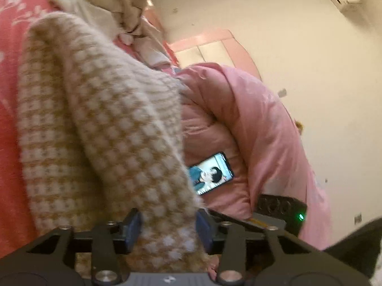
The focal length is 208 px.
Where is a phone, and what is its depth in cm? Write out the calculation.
Pixel: (211, 176)
Edges: (204, 160), (217, 187)
Size in pixels = √((217 − 204)² + (187 − 160)²) = 30 px
Real size ≈ 7.3 cm
Distance from the camera = focal length × real size ÷ size in pixels = 208 × 7.3 ÷ 30 = 50.6 cm
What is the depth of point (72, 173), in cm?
14.2
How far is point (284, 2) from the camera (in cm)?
119.1
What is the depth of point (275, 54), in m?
1.261
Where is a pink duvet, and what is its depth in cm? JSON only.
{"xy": [260, 130], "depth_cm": 43.7}
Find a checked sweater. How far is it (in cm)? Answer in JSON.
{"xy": [99, 130], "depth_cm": 13.3}
